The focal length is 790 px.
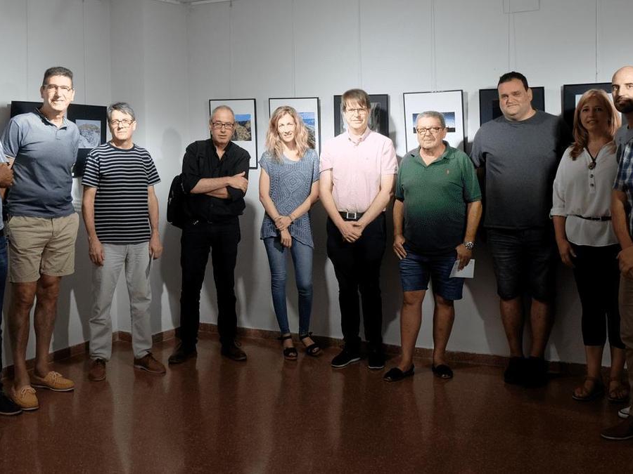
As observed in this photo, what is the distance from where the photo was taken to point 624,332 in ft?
12.7

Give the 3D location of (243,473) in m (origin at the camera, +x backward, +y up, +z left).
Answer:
(-3.55, -1.06, 0.33)

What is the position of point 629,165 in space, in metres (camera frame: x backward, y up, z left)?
(-3.81, 0.35, -1.51)

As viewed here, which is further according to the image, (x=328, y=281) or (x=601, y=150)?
(x=328, y=281)

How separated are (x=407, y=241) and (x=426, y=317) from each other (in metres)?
0.81

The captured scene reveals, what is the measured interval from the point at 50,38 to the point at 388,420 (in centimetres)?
347

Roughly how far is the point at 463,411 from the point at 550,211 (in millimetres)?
1305

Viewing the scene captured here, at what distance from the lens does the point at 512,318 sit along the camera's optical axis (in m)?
4.98

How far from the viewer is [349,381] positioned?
4.99 meters

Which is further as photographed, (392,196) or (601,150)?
(392,196)

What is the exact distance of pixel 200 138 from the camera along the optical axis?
6339mm

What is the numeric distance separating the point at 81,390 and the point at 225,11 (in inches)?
122

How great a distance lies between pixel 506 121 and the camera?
486 centimetres

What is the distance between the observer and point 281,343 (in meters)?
5.99

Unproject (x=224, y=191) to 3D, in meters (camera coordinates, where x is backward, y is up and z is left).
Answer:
(-5.39, 0.31, 0.63)

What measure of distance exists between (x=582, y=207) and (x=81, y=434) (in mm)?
2983

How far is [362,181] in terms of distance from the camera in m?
5.25

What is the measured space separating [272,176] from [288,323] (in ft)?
4.03

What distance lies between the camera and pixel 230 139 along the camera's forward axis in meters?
5.58

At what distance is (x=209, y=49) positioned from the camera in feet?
20.6

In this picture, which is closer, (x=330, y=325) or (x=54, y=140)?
(x=54, y=140)
